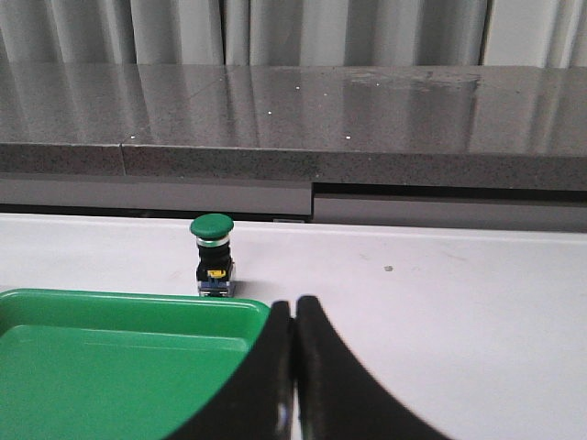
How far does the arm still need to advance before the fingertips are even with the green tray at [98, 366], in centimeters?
18.6 cm
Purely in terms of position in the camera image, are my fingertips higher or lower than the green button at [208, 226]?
lower
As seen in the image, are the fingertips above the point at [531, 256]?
no
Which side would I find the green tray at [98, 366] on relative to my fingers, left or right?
left
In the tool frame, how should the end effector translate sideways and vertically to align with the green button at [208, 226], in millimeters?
77 mm to the left, then 82 mm down
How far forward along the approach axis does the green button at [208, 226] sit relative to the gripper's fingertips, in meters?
0.265 m
